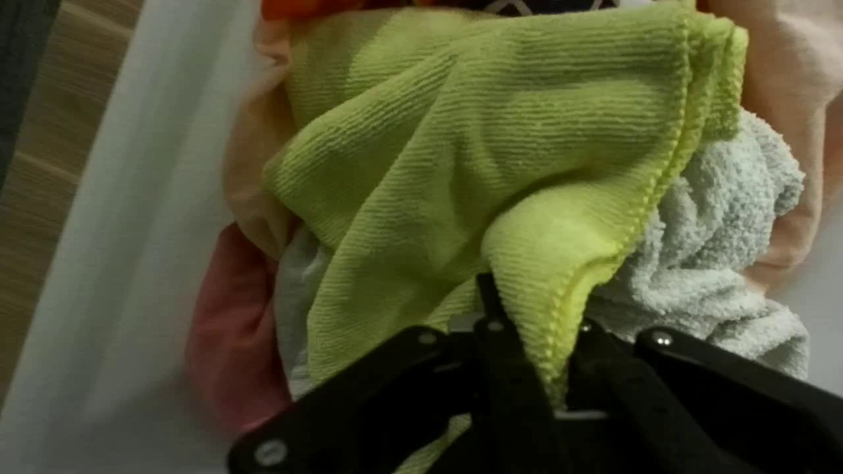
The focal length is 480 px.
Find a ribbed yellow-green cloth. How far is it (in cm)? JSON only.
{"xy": [498, 137], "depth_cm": 14.4}
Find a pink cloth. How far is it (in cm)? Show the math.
Position in the image: (232, 357)
Endpoints: (189, 333), (274, 324)
Size in pixels = √((274 − 189)² + (333 − 324)²) = 85 px
Real size ≈ 4.0 cm
Depth = focal length × real size / size in pixels = 480 × 4.0 / 85 = 22.6 cm
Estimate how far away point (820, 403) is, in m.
0.10
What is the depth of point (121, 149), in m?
0.15
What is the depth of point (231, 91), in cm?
17.6
